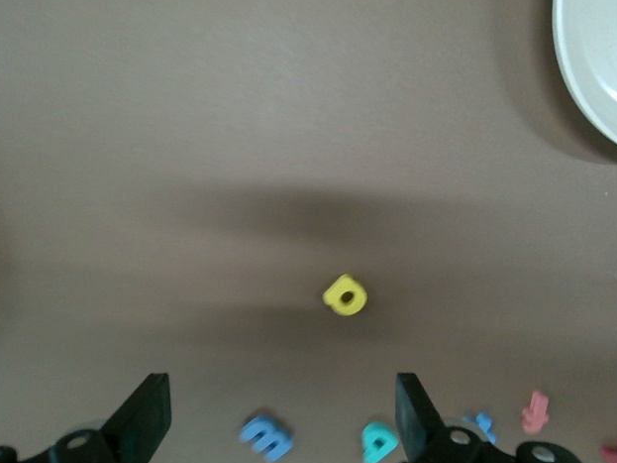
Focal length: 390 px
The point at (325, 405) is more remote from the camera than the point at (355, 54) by 0.06 m.
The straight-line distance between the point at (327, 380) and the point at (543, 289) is 0.17 m.
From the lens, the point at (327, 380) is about 0.29 m away.
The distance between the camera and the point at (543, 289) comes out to 0.28 m.
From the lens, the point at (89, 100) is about 0.24 m away.
